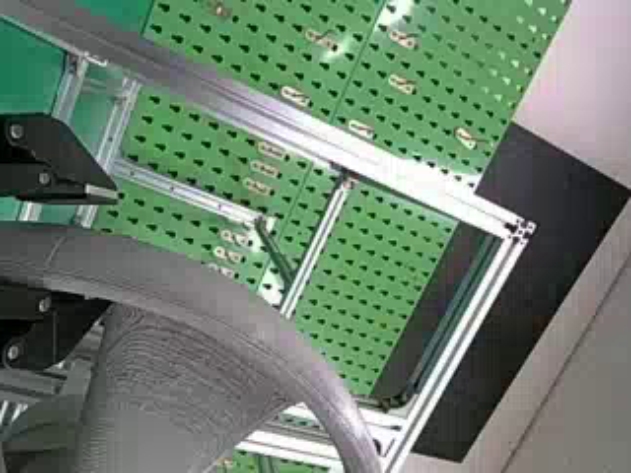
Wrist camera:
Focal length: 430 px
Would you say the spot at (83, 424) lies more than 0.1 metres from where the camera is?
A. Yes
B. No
A.
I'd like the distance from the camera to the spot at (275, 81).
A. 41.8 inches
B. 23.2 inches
A.
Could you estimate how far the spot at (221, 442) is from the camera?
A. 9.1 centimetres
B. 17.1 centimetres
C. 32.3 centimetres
B.
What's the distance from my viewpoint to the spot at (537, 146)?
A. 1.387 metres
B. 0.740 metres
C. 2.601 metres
A.
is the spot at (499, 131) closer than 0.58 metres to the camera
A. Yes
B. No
B.
